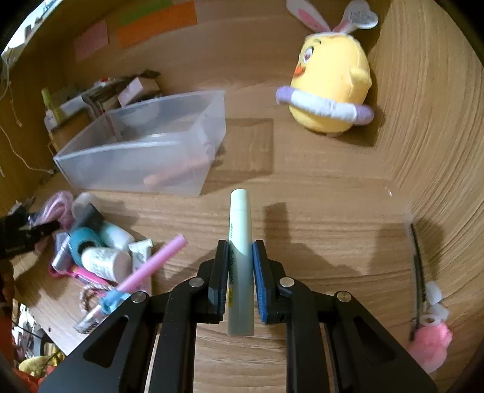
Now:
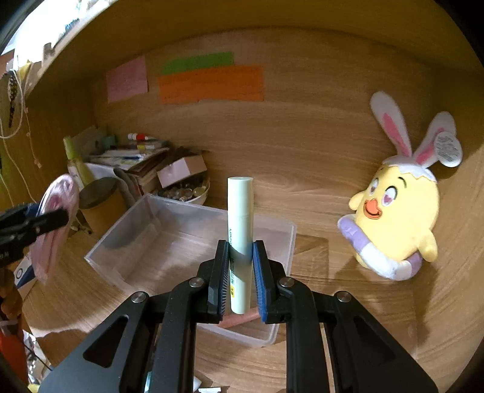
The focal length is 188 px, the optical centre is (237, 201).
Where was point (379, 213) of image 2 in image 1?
[303, 70]
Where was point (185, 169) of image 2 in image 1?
[138, 85]
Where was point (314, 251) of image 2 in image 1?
[258, 126]
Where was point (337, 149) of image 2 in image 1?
[266, 46]
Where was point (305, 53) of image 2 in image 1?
out of view
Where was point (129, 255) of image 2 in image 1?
hidden
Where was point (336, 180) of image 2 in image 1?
[273, 73]
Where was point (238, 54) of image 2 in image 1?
out of view
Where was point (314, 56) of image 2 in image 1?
out of view
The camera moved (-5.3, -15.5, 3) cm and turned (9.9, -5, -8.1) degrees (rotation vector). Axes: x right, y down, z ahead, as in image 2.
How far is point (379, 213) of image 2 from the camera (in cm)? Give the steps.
Match in image 1: (303, 70)
Lens distortion: too large to triangulate
Depth by eye ≈ 20.2 cm
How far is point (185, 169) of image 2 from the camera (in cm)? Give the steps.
Match in image 1: (138, 85)
Lens distortion: too large to triangulate
Depth by eye ≈ 32.0 cm
